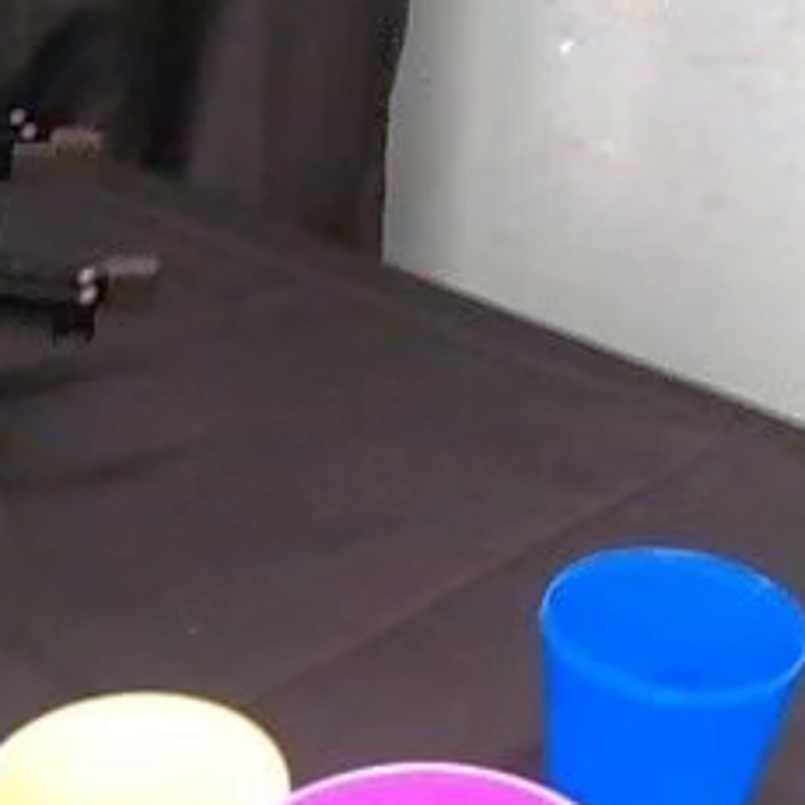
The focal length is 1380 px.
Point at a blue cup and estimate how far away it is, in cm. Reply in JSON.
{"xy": [673, 645], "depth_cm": 36.9}
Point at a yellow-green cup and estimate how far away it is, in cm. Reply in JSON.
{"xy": [113, 803], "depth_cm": 30.4}
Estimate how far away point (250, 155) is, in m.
1.012
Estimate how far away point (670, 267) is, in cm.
95.4
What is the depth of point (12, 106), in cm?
91.1
